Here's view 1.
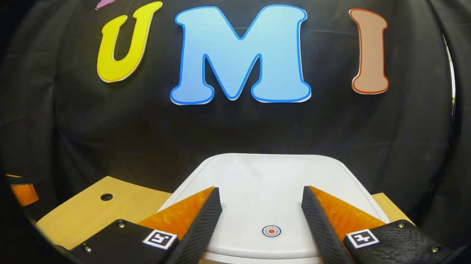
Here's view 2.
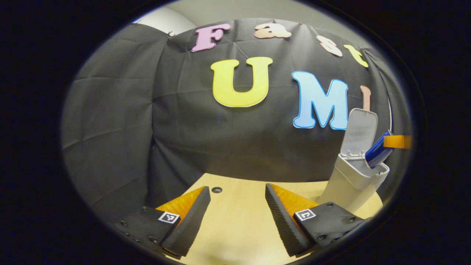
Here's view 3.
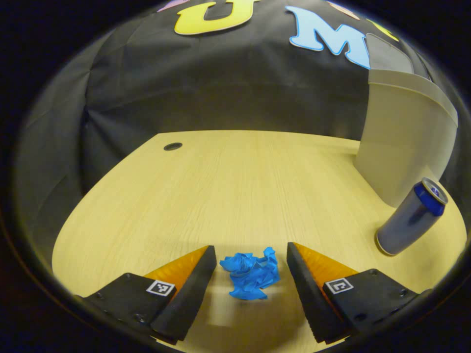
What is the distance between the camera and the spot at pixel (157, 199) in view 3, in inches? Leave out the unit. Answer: 10.0
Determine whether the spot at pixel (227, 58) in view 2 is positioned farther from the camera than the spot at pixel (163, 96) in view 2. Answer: No.
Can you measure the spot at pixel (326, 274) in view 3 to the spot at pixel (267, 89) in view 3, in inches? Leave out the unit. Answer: 22.2
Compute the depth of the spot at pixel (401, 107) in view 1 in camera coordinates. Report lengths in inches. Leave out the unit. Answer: 14.7
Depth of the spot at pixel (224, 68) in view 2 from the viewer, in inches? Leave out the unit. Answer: 23.2
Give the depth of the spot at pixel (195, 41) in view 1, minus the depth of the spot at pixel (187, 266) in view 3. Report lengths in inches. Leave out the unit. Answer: 11.5
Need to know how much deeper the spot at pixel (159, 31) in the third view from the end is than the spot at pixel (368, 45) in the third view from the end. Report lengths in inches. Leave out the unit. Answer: 2.9
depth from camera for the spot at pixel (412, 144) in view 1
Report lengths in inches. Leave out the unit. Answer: 14.5
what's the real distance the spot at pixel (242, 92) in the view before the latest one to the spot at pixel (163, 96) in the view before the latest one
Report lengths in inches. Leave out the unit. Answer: 23.2
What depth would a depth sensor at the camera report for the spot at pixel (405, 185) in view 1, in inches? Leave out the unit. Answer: 15.7
